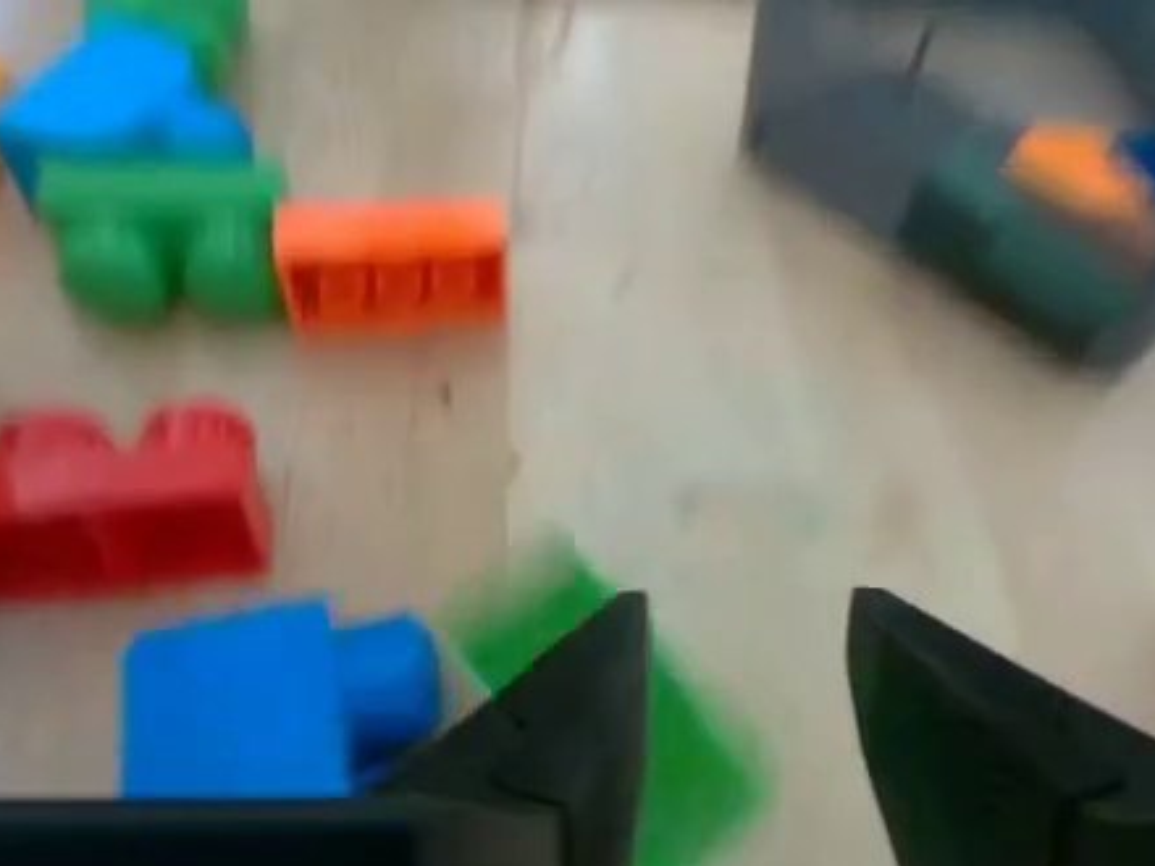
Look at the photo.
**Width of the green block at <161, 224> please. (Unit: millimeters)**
56 millimeters

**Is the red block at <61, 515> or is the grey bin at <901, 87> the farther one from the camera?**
the grey bin

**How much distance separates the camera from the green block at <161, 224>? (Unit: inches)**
9.3 inches

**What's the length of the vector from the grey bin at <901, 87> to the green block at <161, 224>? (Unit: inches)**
9.0 inches

